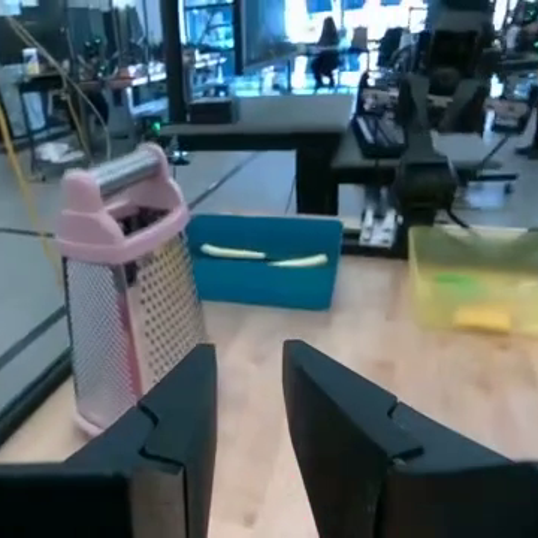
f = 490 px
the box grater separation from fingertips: 304 millimeters.
